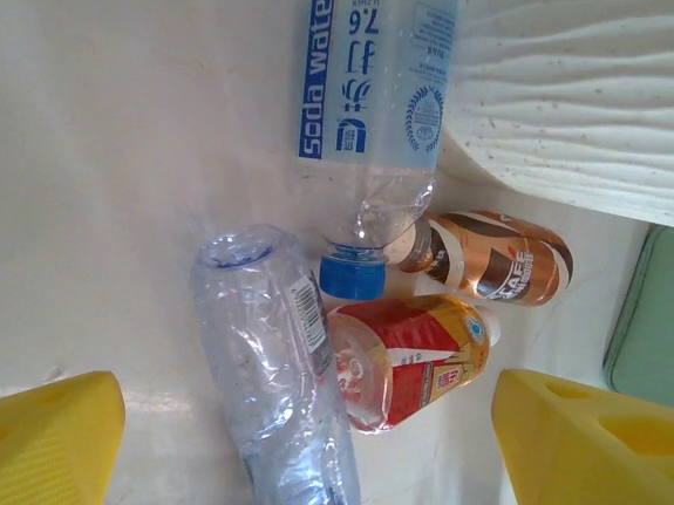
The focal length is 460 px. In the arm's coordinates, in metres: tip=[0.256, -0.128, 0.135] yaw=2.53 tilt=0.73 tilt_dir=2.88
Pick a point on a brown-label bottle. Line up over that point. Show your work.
Brown-label bottle: pixel (490, 256)
Going straight down, the gripper lands at: (113, 263)
Error right in the image ~ 0.196 m
Error up in the image ~ -0.026 m
Image right, in the arm's axes = (cos(yaw), sin(yaw)) = (cos(2.53), sin(2.53)) = (-0.819, 0.574)
Image up, in the arm's axes = (-sin(yaw), cos(yaw)) = (-0.574, -0.819)
Move = error right * image right + error up * image up = 0.196 * (-0.819, 0.574) + (-0.026) * (-0.574, -0.819) = (-0.146, 0.134) m
Target = tip + move = (0.256, -0.128) + (-0.146, 0.134) = (0.110, 0.006) m
Distance to move = sqrt((-0.146)**2 + 0.134**2) = 0.198 m
Lined up before the move (within 0.02 m)? 0.198 >= 0.02, so no
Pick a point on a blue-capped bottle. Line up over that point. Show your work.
Blue-capped bottle: pixel (381, 27)
Going straight down, the gripper lands at: (113, 263)
Error right in the image ~ 0.093 m
Error up in the image ~ 0.090 m
Image right, in the arm's axes = (cos(yaw), sin(yaw)) = (cos(2.53), sin(2.53)) = (-0.819, 0.574)
Image up, in the arm's axes = (-sin(yaw), cos(yaw)) = (-0.574, -0.819)
Move = error right * image right + error up * image up = 0.093 * (-0.819, 0.574) + 0.090 * (-0.574, -0.819) = (-0.128, -0.020) m
Target = tip + move = (0.256, -0.128) + (-0.128, -0.020) = (0.128, -0.148) m
Distance to move = sqrt((-0.128)**2 + (-0.020)**2) = 0.130 m
Lined up before the move (within 0.02 m)? 0.130 >= 0.02, so no
